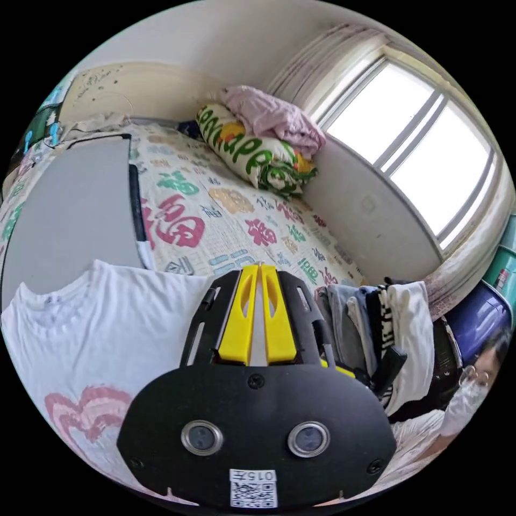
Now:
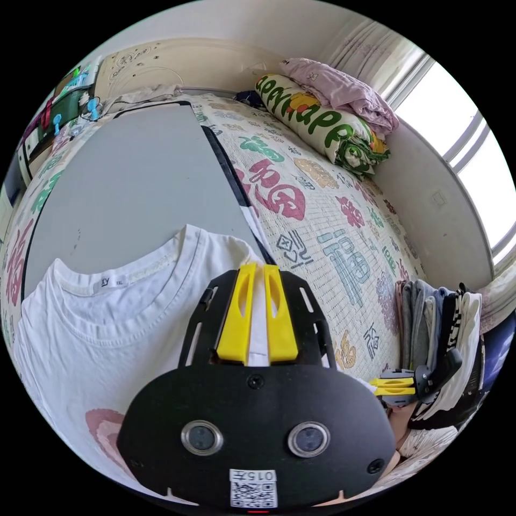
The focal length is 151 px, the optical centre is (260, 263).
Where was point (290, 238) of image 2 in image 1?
[179, 264]
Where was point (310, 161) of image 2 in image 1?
[229, 189]
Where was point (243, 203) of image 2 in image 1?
[141, 239]
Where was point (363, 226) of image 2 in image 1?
[274, 243]
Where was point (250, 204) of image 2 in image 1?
[147, 239]
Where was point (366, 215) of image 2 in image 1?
[282, 233]
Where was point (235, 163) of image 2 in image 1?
[147, 201]
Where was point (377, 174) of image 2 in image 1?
[305, 192]
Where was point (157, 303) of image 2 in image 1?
[78, 314]
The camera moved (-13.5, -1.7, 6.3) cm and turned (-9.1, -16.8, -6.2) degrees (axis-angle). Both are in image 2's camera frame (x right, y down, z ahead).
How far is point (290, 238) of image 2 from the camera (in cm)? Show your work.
Same point in image 1: (179, 264)
Lens distortion: too large to triangulate
Estimated depth ≈ 27.2 cm
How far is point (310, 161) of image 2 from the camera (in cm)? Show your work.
Same point in image 1: (229, 189)
Lens distortion: too large to triangulate
Estimated depth ≈ 53.8 cm
